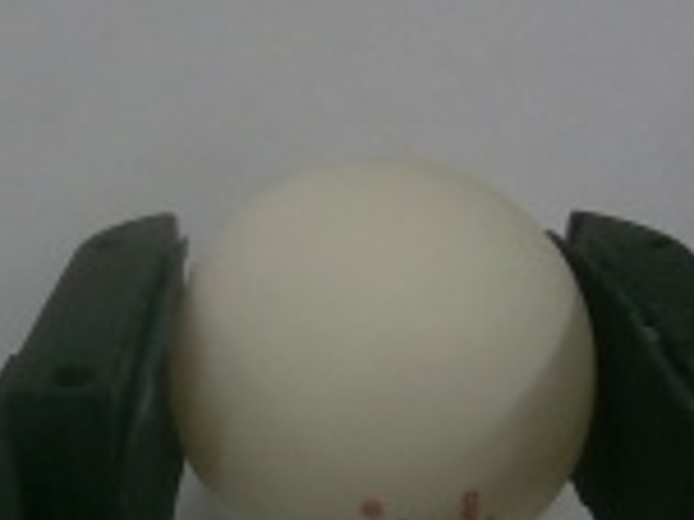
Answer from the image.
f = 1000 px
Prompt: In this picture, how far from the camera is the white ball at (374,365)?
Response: approximately 6.8 centimeters

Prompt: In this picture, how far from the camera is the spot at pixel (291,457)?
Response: approximately 7.2 centimeters

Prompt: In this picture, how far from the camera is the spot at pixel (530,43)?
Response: approximately 18.1 centimeters

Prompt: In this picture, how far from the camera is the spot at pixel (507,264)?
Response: approximately 7.4 centimeters

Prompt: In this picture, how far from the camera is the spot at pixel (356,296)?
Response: approximately 6.9 centimeters

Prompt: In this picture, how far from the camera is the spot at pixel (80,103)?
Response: approximately 15.3 centimeters

